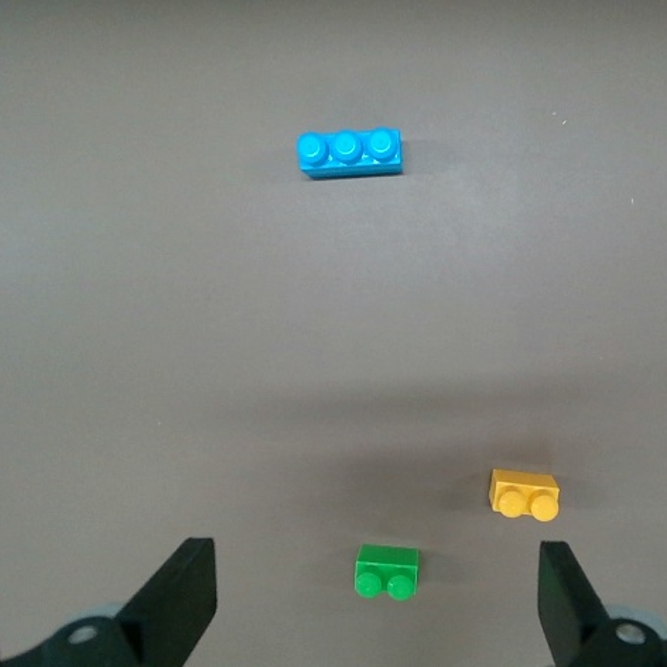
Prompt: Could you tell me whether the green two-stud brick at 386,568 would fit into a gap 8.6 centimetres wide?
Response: Yep

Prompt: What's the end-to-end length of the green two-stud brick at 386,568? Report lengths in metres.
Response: Roughly 0.063 metres

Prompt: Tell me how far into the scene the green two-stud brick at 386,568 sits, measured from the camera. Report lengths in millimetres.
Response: Roughly 551 millimetres

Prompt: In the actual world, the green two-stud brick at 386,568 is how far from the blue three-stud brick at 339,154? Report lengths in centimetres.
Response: Roughly 40.1 centimetres

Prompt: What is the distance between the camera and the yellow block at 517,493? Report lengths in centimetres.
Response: Roughly 52.6 centimetres

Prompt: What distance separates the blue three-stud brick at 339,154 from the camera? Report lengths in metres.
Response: Roughly 0.482 metres

